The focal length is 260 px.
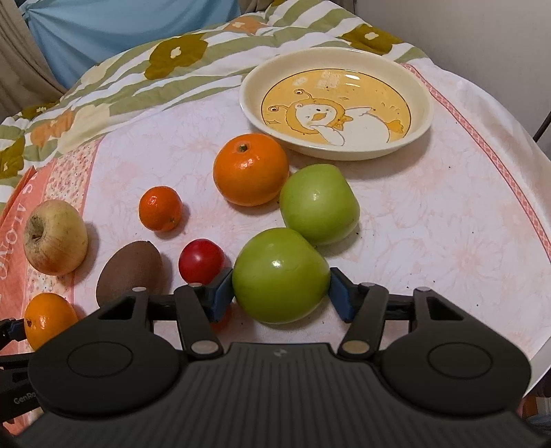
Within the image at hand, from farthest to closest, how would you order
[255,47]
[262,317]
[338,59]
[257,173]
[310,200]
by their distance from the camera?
[255,47], [338,59], [257,173], [310,200], [262,317]

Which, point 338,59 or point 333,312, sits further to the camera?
point 338,59

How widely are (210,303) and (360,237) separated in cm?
12.2

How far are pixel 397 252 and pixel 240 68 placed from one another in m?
0.700

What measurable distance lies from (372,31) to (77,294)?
1.039 meters

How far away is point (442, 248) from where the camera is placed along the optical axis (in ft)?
0.551

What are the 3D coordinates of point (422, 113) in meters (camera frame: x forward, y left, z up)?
(0.214, -0.143, 0.099)

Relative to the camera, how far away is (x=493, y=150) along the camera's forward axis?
212mm

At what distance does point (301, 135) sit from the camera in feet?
0.766

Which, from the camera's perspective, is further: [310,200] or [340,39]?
[340,39]

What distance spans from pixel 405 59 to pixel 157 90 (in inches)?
29.07

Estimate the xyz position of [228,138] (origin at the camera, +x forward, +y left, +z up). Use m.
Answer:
(0.251, 0.052, 0.076)

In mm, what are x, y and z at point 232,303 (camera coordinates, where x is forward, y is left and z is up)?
(167, 32, -62)

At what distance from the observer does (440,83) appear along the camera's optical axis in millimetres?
276

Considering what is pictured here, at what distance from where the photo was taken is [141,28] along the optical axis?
0.973 metres

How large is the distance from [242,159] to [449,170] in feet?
0.623

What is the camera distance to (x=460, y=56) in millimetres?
631

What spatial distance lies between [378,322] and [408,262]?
0.117m

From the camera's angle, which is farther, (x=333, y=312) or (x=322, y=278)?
(x=333, y=312)

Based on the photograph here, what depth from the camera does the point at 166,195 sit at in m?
0.186

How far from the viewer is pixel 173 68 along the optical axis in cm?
71.0

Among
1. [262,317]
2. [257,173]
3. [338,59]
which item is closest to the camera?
[262,317]

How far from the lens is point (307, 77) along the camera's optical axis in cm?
28.8
